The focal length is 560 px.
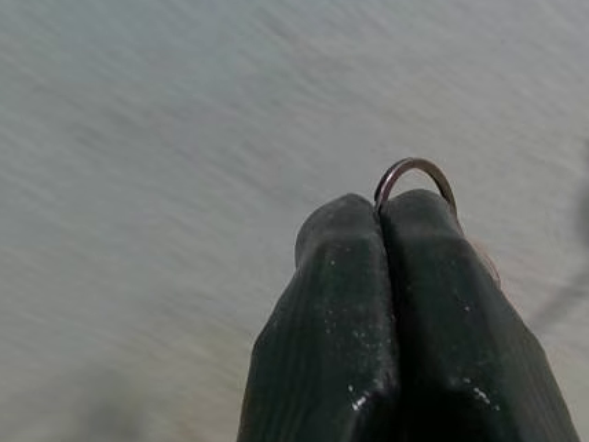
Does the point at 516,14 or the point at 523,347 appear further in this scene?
the point at 516,14

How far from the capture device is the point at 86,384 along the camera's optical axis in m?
0.222

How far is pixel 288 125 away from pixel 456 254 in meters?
0.131

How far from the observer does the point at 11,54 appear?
0.608 feet

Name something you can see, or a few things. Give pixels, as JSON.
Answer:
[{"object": "thin metal key ring", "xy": [416, 174]}]

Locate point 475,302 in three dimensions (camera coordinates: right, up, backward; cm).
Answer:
(2.1, -0.9, -6.4)

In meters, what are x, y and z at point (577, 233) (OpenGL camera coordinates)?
(0.108, -0.005, -0.208)

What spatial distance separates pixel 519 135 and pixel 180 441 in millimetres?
176

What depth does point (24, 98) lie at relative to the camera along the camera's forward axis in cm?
19.0

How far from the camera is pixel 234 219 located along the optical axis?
20.4 cm

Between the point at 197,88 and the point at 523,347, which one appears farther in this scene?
the point at 197,88

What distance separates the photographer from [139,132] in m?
0.194

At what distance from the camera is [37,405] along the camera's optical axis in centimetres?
22.4

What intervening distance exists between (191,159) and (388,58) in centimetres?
7.7

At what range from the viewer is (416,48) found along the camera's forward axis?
188mm

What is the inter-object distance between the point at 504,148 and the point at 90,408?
0.185 meters

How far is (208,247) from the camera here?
207 millimetres
